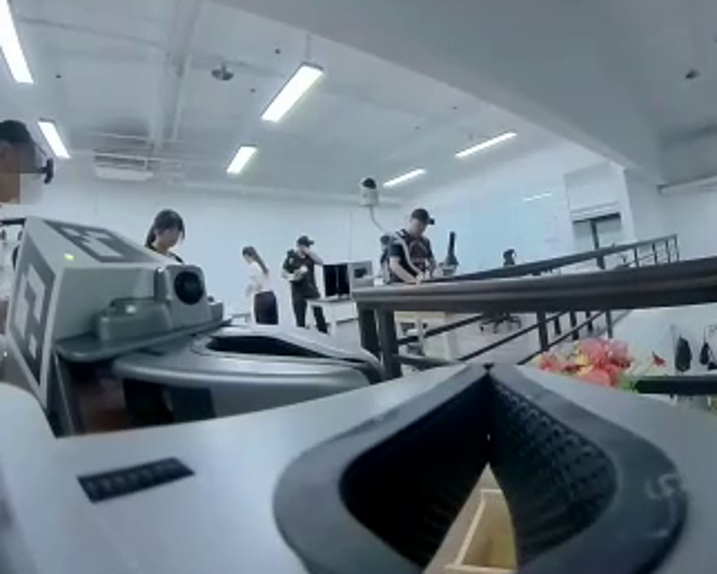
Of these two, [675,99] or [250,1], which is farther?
[675,99]

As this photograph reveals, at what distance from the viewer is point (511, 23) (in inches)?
69.33

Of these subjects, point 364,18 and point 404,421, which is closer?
point 404,421

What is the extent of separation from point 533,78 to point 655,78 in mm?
2560

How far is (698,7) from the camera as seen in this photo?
1.330 m

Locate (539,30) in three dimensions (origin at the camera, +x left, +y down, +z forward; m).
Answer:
(-1.314, -2.060, 1.913)

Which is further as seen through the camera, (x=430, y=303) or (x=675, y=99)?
(x=675, y=99)

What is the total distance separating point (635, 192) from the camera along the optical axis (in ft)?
12.046

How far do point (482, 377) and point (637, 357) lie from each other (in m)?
0.448

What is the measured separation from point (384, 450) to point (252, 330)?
0.432 ft

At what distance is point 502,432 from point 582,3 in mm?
3620

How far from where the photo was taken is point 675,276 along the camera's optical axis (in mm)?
401

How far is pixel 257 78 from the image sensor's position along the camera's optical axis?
3.859 m

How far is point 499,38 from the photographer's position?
68.43 inches

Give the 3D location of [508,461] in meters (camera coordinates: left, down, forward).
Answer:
(-0.041, 0.056, 0.095)

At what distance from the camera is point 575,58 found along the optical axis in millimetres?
2170

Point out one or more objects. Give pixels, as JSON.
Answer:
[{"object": "holder", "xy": [468, 537]}]

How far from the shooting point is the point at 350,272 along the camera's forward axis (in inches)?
198.30
